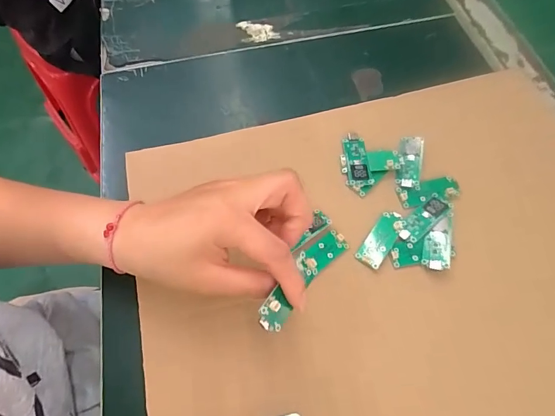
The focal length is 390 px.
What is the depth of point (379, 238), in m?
0.308
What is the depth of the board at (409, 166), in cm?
33.8
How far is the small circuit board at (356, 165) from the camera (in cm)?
34.5
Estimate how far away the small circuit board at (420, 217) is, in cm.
31.3
